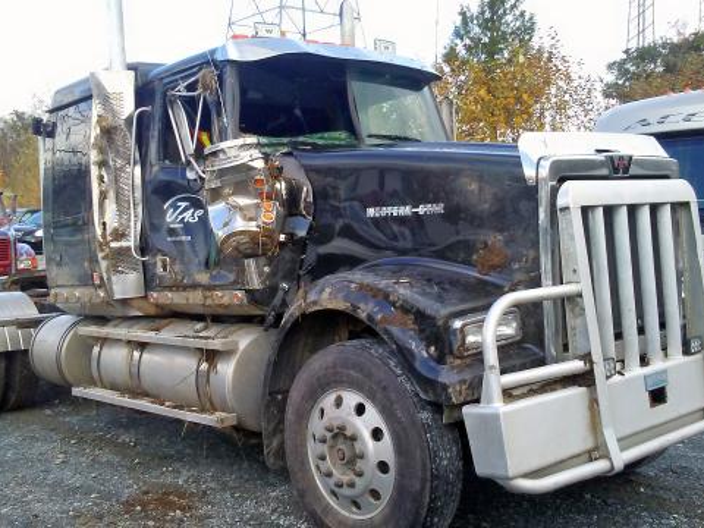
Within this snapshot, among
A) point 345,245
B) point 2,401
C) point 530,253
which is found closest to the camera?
point 530,253

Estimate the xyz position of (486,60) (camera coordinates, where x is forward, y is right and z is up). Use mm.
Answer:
(19089, 3125, 4737)

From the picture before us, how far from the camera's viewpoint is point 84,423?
667 centimetres

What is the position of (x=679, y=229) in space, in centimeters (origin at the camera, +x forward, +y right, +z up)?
(404, 160, 17)

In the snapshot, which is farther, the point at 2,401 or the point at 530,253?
the point at 2,401

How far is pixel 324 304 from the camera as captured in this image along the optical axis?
12.8 ft

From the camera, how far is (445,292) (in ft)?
12.1

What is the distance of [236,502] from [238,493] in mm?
149

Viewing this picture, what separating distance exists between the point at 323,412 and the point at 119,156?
106 inches

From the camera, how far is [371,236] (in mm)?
4357

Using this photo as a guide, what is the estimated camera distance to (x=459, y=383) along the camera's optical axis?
338cm

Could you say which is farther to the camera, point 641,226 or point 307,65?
point 307,65

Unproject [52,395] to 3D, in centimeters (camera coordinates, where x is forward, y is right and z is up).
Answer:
(779, -290, -127)

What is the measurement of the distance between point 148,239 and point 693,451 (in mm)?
3851

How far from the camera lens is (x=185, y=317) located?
5.63 metres

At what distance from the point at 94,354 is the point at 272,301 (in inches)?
78.8

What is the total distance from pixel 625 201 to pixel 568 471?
49.0 inches

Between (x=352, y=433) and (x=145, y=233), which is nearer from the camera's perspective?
(x=352, y=433)

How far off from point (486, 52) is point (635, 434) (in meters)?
25.4

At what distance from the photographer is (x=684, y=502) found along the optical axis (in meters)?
4.41

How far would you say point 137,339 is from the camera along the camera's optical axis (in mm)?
5477

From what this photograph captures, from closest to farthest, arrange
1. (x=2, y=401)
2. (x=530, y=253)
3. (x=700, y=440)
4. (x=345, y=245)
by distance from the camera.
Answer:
(x=530, y=253) < (x=345, y=245) < (x=700, y=440) < (x=2, y=401)

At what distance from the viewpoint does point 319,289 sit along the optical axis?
399cm
